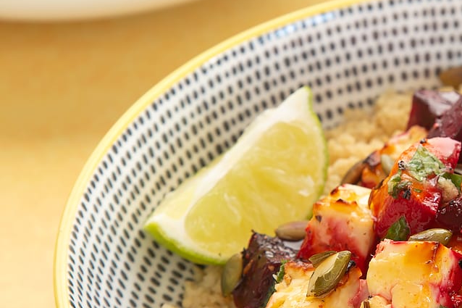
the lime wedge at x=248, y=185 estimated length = 5.0 cm
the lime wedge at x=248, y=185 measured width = 2.3 cm
